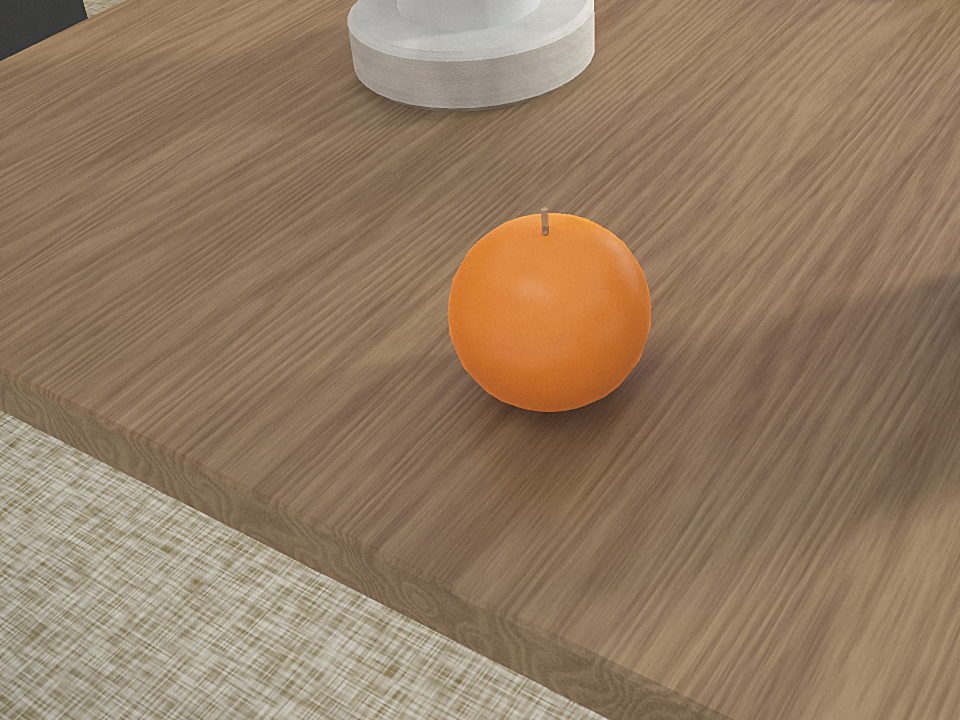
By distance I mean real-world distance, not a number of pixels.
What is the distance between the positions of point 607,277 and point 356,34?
0.31m

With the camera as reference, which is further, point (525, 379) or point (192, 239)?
point (192, 239)

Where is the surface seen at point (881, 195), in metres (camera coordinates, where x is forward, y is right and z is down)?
(0.540, 0.186, -0.076)

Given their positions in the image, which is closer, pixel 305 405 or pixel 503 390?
pixel 503 390

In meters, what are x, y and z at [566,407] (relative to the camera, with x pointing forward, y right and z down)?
(0.420, 0.031, 0.017)

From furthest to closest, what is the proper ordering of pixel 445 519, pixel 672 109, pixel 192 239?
pixel 672 109
pixel 192 239
pixel 445 519

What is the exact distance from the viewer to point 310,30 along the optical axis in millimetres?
737

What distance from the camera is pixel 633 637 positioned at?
358 mm

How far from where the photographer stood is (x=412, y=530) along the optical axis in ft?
1.31

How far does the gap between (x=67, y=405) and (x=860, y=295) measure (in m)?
0.33

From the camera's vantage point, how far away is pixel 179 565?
4.882 feet

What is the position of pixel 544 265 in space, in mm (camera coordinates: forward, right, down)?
(399, 22, -32)

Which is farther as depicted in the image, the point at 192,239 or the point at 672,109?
the point at 672,109

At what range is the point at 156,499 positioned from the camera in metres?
1.58

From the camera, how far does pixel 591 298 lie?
1.303 ft

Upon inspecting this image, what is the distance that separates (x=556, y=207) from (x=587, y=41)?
14.6 centimetres

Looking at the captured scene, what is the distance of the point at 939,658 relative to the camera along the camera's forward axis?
344 mm

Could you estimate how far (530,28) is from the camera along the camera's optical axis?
2.067 feet

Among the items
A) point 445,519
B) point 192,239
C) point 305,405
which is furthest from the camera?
point 192,239

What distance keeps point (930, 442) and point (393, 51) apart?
35.4 centimetres

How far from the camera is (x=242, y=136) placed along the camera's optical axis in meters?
0.63

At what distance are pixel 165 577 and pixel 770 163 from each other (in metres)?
1.12

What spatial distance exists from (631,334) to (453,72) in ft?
0.86
